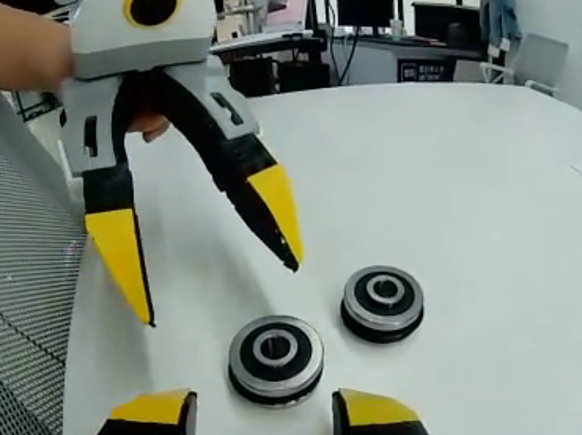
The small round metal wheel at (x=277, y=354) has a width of 4.1cm.
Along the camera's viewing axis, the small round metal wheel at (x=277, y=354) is 13.7cm out.
